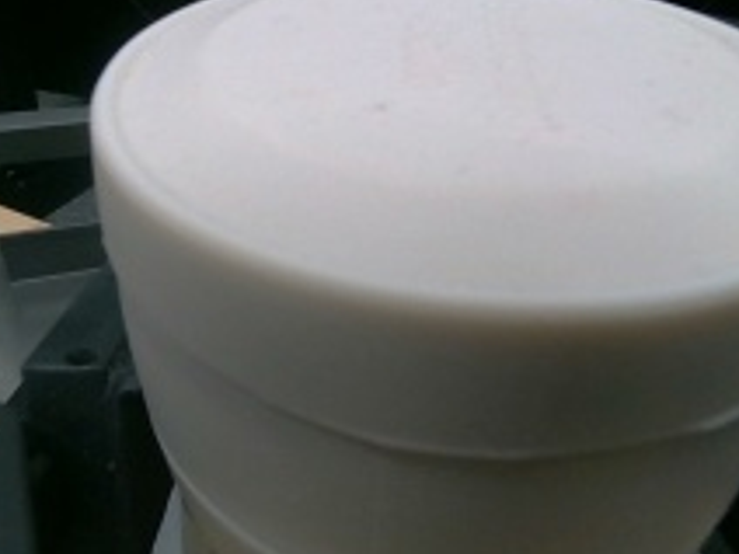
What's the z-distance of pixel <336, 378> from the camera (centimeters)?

4.4 centimeters

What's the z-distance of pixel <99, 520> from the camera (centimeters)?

7.2 centimeters

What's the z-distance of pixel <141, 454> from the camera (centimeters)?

7.2 centimeters

